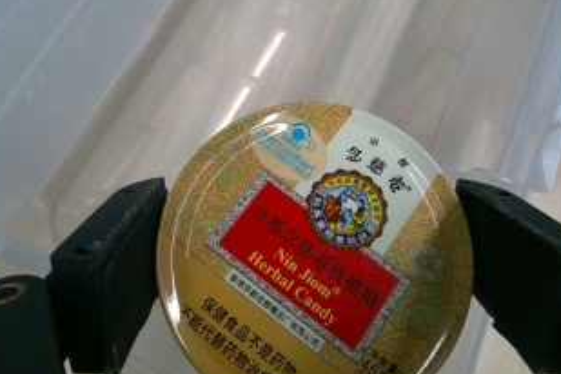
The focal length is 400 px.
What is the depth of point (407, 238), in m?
0.083
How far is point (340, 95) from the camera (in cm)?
24.1
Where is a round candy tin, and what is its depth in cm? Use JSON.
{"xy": [314, 255], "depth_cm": 8.2}
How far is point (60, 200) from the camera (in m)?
0.219
